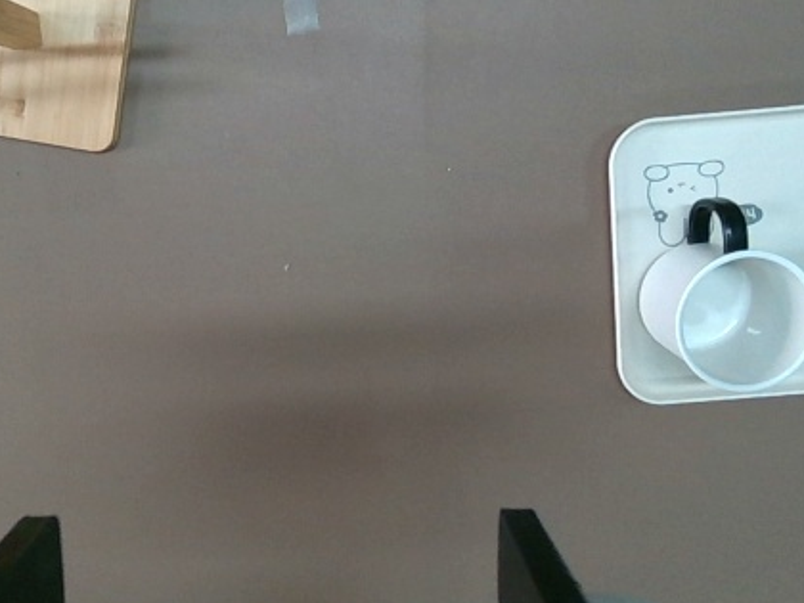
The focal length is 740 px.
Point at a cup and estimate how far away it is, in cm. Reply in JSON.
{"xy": [732, 307], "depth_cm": 56.8}
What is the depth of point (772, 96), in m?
0.55
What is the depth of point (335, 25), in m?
0.55
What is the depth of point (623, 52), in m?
0.55
